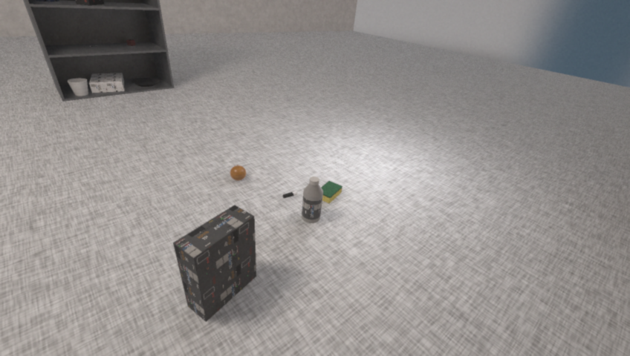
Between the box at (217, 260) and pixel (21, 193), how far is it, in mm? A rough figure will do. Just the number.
846
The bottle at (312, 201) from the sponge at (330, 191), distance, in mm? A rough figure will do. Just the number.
170
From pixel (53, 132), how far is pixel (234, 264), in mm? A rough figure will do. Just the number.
1273
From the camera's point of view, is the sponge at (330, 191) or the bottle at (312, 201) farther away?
sponge
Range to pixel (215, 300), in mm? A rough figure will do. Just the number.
669
